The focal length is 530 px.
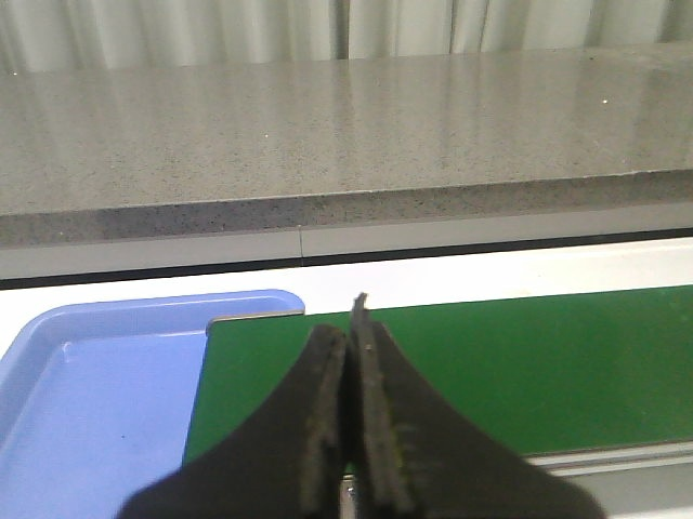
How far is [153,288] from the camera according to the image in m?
0.592

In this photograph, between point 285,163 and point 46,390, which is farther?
point 285,163

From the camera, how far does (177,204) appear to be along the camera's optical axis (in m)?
0.565

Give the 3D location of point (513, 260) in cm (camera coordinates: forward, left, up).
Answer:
(61.9, -19.4, -2.9)

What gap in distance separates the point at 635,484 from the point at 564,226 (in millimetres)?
341

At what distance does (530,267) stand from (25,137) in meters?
0.699

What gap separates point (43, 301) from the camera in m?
0.575

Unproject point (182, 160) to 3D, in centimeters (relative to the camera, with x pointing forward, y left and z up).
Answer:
(66.5, 20.6, 9.4)

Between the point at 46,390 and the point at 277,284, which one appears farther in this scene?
the point at 277,284

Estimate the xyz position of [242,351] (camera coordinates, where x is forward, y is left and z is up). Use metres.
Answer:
(0.405, 0.080, -0.089)

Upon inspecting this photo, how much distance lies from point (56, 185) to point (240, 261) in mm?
226

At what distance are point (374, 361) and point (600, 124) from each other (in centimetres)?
72.5

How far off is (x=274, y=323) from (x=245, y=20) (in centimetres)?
82.6

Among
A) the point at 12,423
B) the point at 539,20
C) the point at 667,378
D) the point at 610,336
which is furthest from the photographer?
the point at 539,20

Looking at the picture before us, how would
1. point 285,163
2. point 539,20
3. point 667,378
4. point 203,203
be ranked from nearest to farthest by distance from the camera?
point 667,378, point 203,203, point 285,163, point 539,20

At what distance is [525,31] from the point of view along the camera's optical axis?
1140mm

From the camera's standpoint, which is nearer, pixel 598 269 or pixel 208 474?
pixel 208 474

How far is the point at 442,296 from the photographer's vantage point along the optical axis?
1.852 feet

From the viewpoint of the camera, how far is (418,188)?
1.910 feet

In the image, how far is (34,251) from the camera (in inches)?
22.91

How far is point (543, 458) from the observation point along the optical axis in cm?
31.9

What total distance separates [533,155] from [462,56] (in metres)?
0.531

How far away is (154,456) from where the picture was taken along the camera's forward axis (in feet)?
1.325
